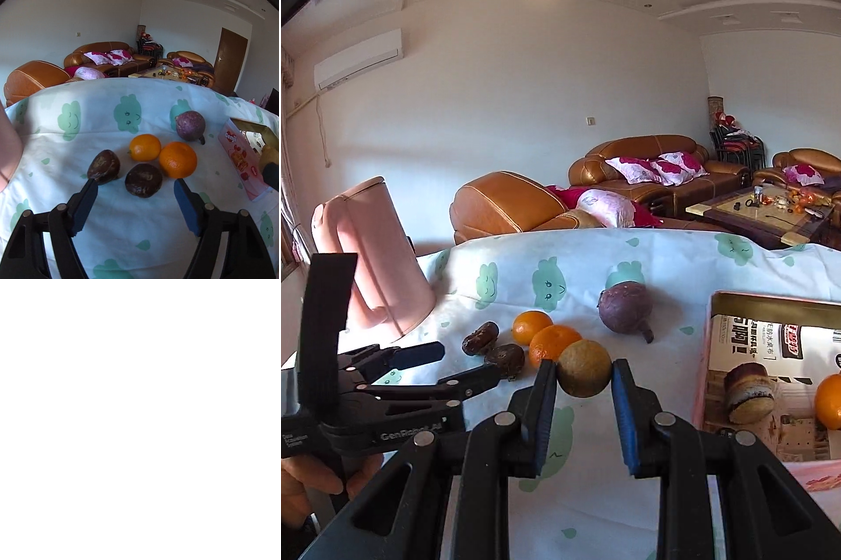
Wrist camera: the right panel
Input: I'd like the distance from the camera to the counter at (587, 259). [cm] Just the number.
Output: 29.4
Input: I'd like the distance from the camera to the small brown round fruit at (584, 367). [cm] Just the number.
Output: 10.9
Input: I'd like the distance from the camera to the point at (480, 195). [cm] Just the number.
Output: 124.9
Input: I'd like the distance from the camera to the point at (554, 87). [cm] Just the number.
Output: 217.3
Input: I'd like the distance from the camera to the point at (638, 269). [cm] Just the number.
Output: 26.7
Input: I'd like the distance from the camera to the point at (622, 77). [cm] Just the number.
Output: 244.3
